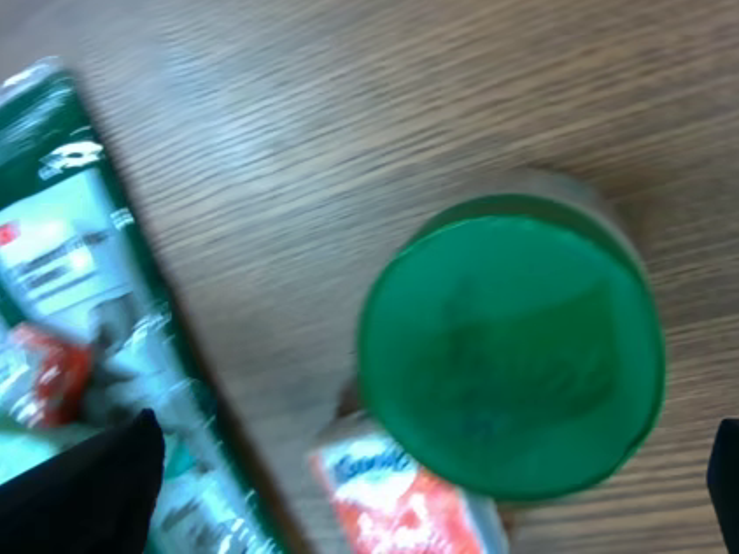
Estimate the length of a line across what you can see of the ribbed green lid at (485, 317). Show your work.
Physical size ≈ 6.3 cm
Opposite edges: (410, 242), (626, 458)
Apparent size = √((626 − 410)² + (458 − 242)²) = 305 px
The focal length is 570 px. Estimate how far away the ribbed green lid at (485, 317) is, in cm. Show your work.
Depth = focal length × physical size ÷ apparent size = 570 × 6.3 ÷ 305 = 11.8 cm
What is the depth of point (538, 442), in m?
0.120
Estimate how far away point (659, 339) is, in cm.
11.1
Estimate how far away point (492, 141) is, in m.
0.192
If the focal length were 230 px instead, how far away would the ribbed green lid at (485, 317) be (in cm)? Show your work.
Depth = focal length × physical size ÷ apparent size = 230 × 6.3 ÷ 305 = 4.8 cm
